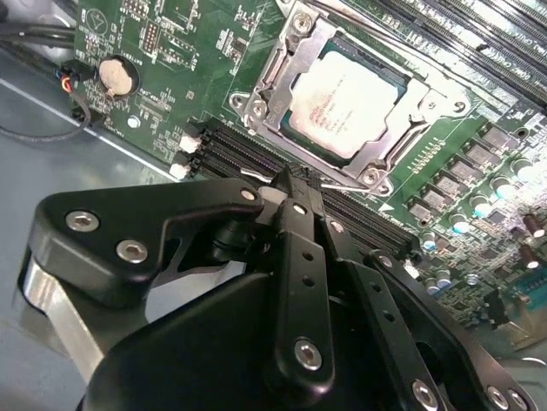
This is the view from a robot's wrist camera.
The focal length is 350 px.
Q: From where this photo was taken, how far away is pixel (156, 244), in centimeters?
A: 7 centimetres.
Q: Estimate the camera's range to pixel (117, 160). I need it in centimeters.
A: 21 centimetres.
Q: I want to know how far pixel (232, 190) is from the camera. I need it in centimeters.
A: 11 centimetres.
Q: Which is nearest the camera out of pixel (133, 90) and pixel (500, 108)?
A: Pixel (500, 108).
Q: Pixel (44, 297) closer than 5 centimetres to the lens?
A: No.
